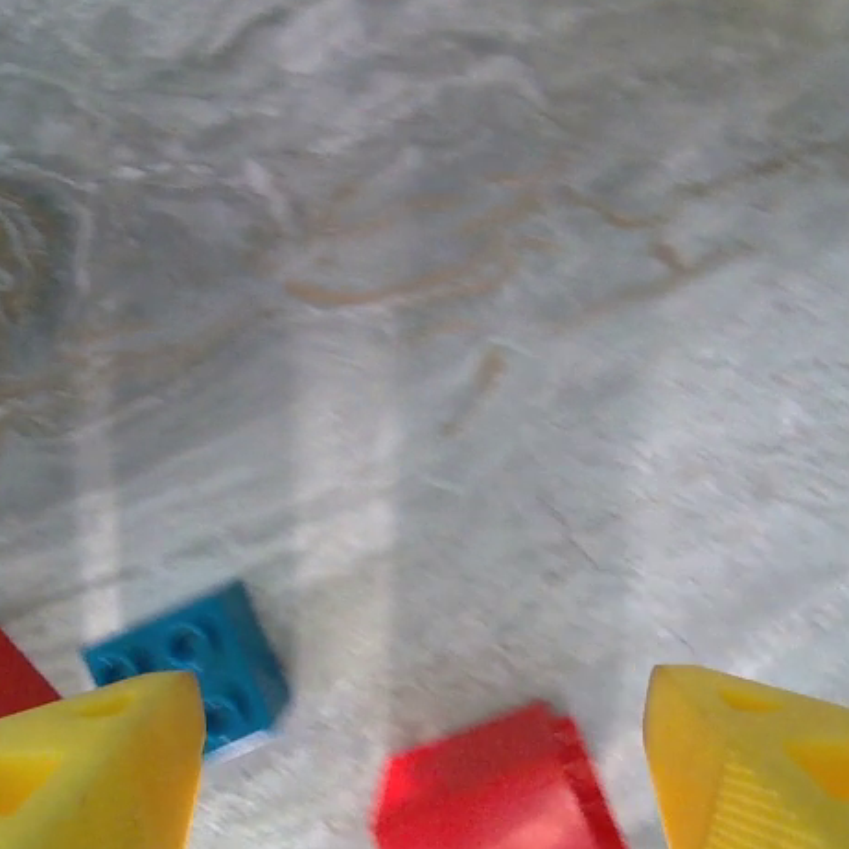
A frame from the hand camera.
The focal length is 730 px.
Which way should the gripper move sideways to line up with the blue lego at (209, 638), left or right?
left

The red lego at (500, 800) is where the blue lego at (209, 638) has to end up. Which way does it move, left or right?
right

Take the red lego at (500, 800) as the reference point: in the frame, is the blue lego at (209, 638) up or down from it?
up

